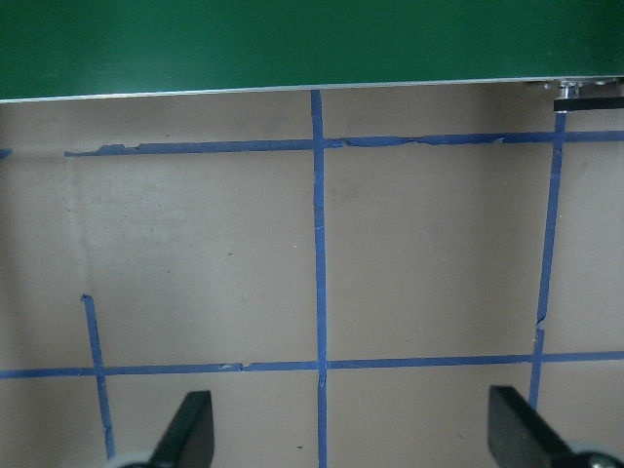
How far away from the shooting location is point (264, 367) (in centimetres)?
50.1

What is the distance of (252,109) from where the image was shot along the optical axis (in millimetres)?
438

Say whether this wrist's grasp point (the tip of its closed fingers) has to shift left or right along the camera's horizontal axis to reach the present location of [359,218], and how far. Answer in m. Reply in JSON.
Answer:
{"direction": "right", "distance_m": 0.035}

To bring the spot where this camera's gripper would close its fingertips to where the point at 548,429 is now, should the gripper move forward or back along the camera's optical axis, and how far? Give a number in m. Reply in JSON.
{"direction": "back", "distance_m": 0.043}

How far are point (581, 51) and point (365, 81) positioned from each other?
0.176 meters

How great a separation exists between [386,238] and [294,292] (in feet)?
0.369

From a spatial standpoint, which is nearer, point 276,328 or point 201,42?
point 201,42

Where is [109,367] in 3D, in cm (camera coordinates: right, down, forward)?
(-22.5, 14.7, 49.9)

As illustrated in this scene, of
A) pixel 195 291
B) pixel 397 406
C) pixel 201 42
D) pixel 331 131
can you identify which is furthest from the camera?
pixel 397 406

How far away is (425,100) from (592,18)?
0.478 ft

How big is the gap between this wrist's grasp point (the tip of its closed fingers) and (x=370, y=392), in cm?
37.3

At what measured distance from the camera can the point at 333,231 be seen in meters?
0.467

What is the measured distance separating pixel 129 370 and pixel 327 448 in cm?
24.2

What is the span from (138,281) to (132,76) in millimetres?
213

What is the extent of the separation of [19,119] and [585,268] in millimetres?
593

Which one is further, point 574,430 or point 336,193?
point 574,430

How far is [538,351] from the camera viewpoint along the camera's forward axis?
0.501 m

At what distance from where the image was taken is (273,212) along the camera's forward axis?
46.1 cm

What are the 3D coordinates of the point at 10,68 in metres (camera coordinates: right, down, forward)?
(-0.243, -0.132, 0.360)

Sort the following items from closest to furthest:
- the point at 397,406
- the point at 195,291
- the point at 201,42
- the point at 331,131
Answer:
the point at 201,42 → the point at 331,131 → the point at 195,291 → the point at 397,406

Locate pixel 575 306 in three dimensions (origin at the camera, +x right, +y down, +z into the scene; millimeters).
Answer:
(283, 78, 489)

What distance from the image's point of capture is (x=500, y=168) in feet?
1.489

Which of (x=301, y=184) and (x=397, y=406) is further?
(x=397, y=406)

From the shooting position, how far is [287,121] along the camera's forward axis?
44.1cm

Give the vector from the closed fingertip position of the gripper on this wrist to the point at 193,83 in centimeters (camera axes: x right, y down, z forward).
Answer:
(-10.8, -17.8, 20.3)

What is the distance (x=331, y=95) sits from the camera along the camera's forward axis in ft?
1.430

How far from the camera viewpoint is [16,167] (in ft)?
1.468
